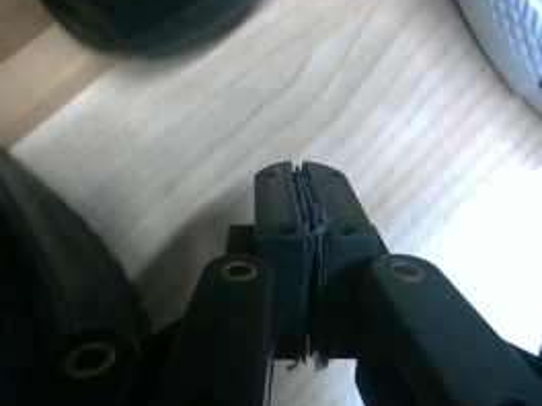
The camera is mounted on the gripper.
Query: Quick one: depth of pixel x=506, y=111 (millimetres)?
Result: About 142 mm
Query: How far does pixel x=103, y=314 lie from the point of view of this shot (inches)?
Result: About 4.2 in
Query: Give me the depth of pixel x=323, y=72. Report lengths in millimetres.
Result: About 148 mm
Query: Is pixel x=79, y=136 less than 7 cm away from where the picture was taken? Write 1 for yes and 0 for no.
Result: 0
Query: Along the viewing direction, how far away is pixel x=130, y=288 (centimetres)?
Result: About 13.5 cm
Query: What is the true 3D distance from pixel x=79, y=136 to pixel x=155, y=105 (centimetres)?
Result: About 2.8 cm
